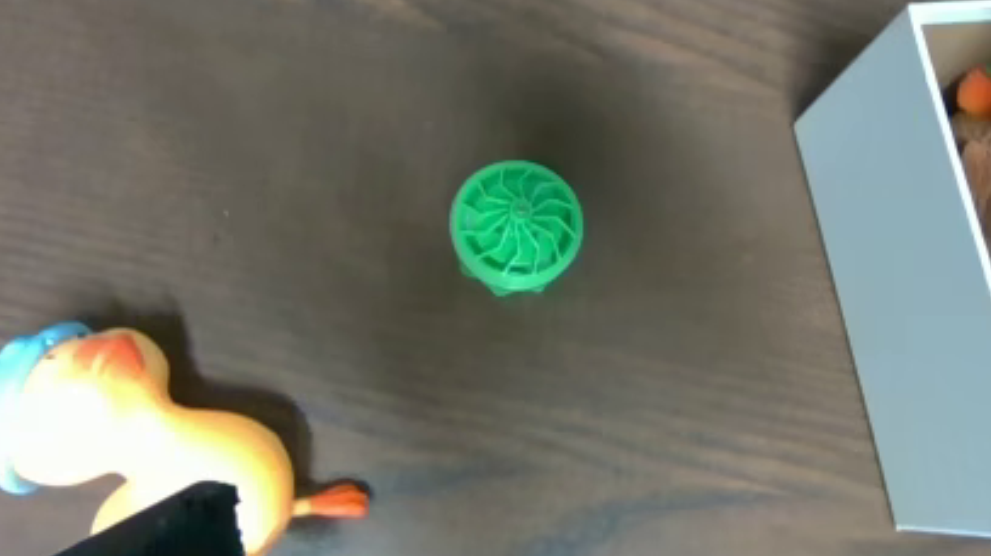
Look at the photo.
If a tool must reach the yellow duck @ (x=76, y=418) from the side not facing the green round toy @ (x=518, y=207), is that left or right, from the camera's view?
left
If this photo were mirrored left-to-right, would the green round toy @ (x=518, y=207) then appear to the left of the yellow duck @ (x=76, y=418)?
yes
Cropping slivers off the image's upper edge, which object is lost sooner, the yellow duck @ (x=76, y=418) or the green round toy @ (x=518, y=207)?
the green round toy
